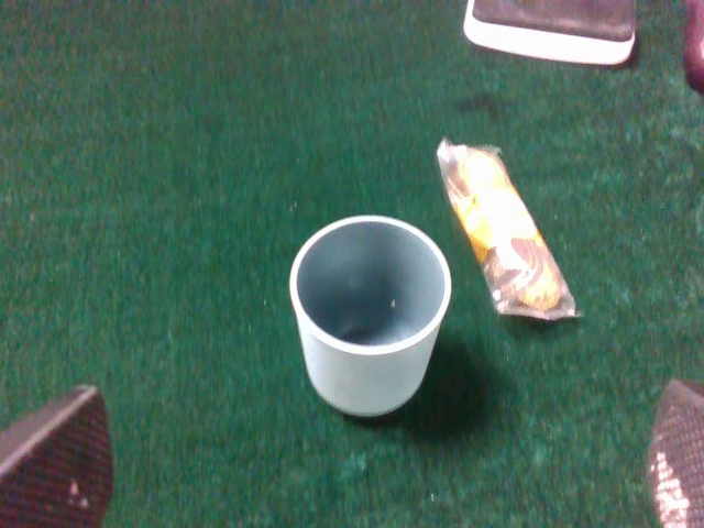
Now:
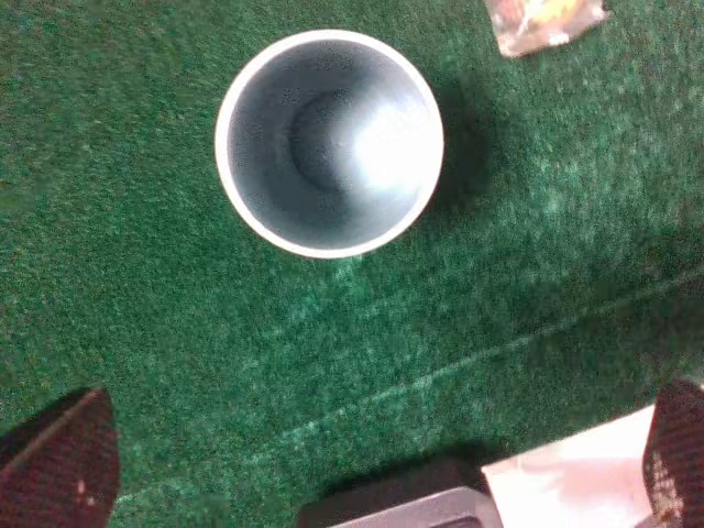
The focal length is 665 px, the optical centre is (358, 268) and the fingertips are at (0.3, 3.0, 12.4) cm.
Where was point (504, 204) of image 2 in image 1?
[496, 445]
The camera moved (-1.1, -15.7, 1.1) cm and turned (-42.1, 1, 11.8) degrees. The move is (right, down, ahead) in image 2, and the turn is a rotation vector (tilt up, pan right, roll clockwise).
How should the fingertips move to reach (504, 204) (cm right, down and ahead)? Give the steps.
In image 1: (496, 445)
Lens distortion: small
Corrected for the turn = (496, 445) rotated by (42.1, -1, -11.8) degrees = (478, -106)
Parallax in y = -106 - 204 = -310 px
Pixels from centre = -106 - 268 = -374 px
Depth = (focal length · move down - pixels from centre · move ahead) / parallax = (665 · (-15.7) - (-374) · 1.1) / (-310) = (-10440.5 - (-411.4)) / (-310) = -10029.1 / (-310) = 32.4 cm
Right of the camera = (x - centre x) · depth / focal length = (504 - 358) · 32.4 / 665 = 7.1 cm
Down from the camera = (y - centre y) · depth / focal length = (204 - 268) · 32.4 / 665 = -3.1 cm
Offset = (right, down, depth) - fingertips = (7.1, -3.1, 32.4) - (0.3, 3.0, 12.4) = (6.8, -6.1, 20.0) cm
Would the fingertips close on that exact spot? no
